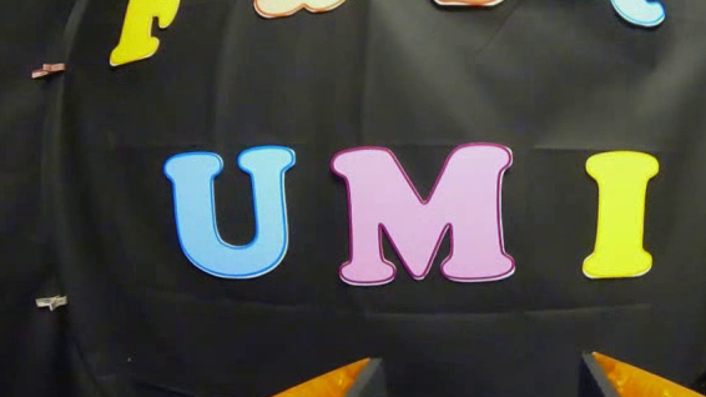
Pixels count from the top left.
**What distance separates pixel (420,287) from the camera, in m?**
0.817 meters.

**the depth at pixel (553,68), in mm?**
769 millimeters.

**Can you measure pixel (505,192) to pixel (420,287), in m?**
0.284 meters.

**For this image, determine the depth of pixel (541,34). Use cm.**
77.8 centimeters.

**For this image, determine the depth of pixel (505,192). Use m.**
0.777 meters.

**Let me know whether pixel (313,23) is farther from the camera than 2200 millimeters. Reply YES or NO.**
NO.

